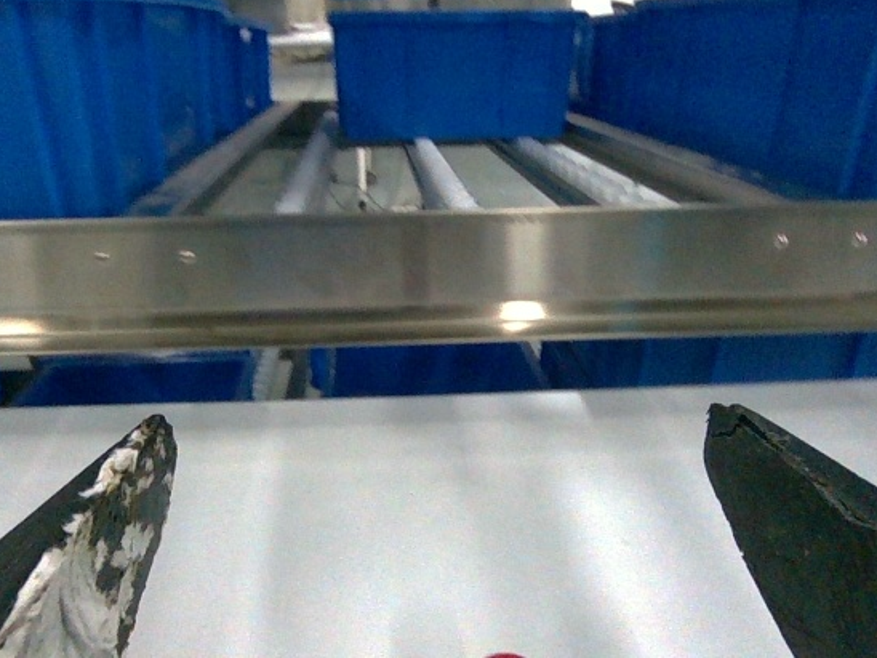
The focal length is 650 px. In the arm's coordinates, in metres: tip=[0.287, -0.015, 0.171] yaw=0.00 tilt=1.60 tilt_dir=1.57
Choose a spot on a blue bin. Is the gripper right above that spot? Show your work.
Blue bin: pixel (42, 88)
Where the gripper would land: below the picture
Offset right in the picture ≈ -0.222 m
Offset up in the picture ≈ 0.334 m
Picture right, in the arm's axes = (cos(yaw), sin(yaw)) = (cos(0.00), sin(0.00)) = (1.000, 0.000)
Picture up, in the arm's axes = (-sin(yaw), cos(yaw)) = (0.000, 1.000)
Move = offset right × picture right + offset up × picture up = -0.222 × (1.000, 0.000) + 0.334 × (0.000, 1.000) = (-0.222, 0.334) m
Target = tip + move = (0.287, -0.015) + (-0.222, 0.334) = (0.065, 0.319) m
Distance to move = √((-0.222)² + 0.334²) = 0.401 m
Lined up (within 0.02 m)? 0.401 ≥ 0.02, so no
